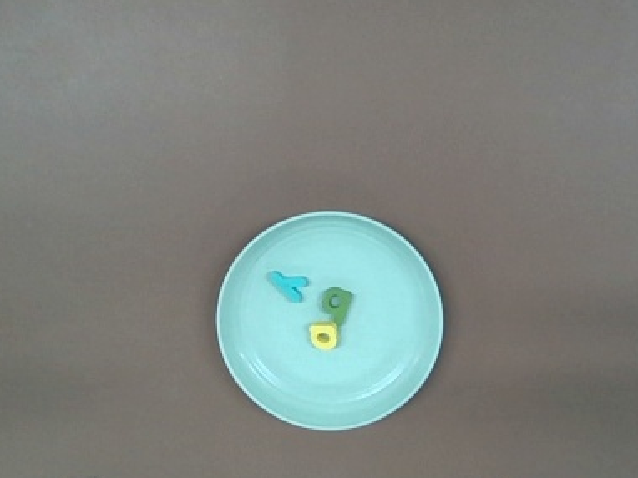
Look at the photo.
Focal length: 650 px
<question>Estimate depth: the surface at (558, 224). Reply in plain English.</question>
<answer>I'd say 56.1 centimetres.</answer>
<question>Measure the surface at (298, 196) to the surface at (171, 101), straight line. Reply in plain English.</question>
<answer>Roughly 13.7 centimetres in a straight line.</answer>
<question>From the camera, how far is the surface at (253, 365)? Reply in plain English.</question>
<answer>Roughly 58.8 centimetres.</answer>
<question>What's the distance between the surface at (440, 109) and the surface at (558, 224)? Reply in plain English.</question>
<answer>They're about 14.5 centimetres apart.</answer>
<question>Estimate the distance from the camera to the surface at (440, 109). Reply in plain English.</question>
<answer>Looks like 55.4 centimetres.</answer>
